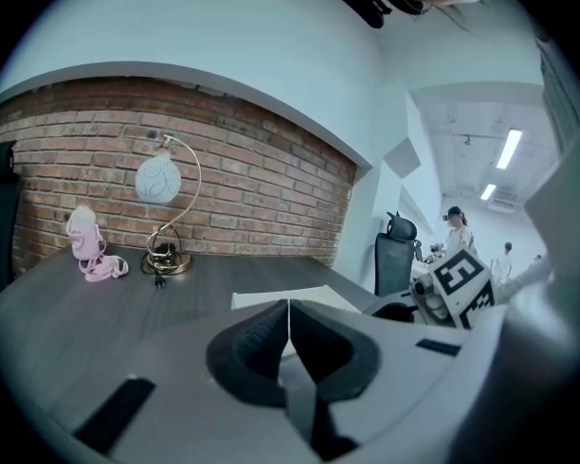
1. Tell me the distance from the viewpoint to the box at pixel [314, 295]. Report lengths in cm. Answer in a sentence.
The range from the camera to the box at pixel [314, 295] is 33.6 cm.
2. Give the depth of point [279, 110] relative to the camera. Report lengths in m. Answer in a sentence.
The range from the camera to point [279, 110] is 0.491 m.
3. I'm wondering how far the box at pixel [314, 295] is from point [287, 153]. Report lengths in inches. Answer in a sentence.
The 3D distance between point [287, 153] and the box at pixel [314, 295] comes to 24.8 in.
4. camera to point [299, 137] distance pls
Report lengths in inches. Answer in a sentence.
Point [299, 137] sits 25.8 in from the camera.
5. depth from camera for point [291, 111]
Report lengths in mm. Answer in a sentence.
Point [291, 111] has a depth from the camera of 485 mm.
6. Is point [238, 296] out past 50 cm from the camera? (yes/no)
No
